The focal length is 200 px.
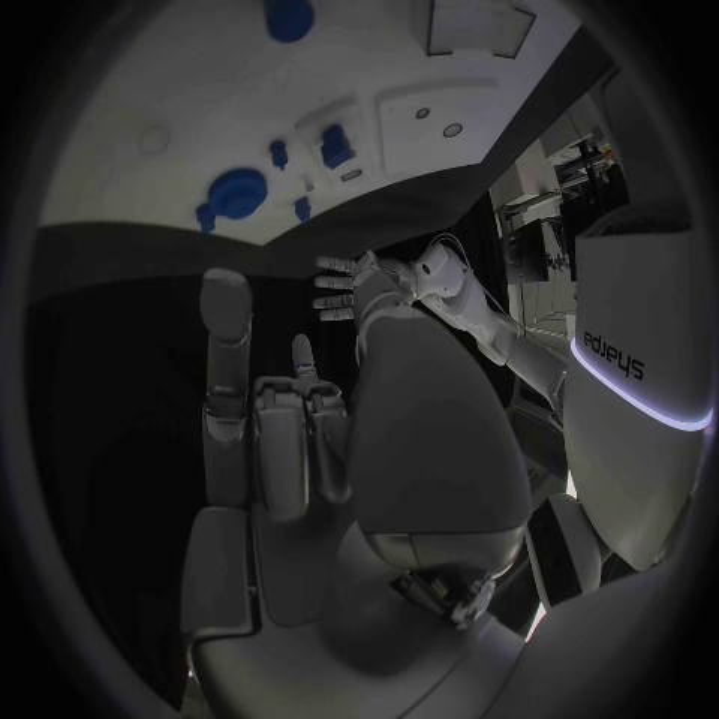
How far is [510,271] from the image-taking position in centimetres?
119.6

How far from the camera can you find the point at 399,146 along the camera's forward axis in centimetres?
16.9

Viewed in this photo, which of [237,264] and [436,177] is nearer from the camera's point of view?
[436,177]

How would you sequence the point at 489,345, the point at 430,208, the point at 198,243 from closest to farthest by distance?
the point at 198,243 < the point at 430,208 < the point at 489,345

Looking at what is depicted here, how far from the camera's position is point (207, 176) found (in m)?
0.121

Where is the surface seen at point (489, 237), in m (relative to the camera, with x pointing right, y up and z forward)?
(1.012, 0.729, 1.209)

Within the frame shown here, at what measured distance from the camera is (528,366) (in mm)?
411

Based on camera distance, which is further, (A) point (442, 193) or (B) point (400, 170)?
(A) point (442, 193)

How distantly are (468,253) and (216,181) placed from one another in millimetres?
1508

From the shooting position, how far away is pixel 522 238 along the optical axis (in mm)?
1041

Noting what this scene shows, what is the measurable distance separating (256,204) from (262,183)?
0.022 meters

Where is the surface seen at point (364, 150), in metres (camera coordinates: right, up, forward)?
(0.010, 0.174, 0.167)

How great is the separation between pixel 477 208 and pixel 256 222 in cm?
165.7

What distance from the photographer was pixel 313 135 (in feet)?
0.418

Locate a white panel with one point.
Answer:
(647, 352)

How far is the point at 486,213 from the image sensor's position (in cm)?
120.5

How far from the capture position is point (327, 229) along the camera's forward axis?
379 mm

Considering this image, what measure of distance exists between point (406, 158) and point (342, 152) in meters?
0.119
